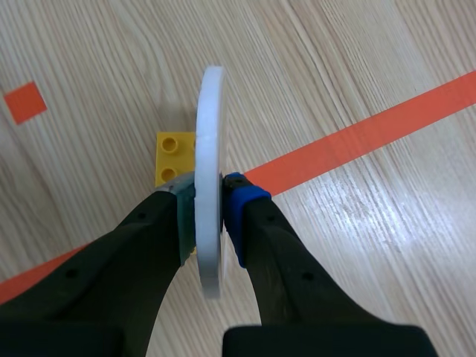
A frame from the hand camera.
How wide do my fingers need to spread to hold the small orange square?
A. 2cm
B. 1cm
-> A. 2cm
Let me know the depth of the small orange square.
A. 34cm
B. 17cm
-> B. 17cm
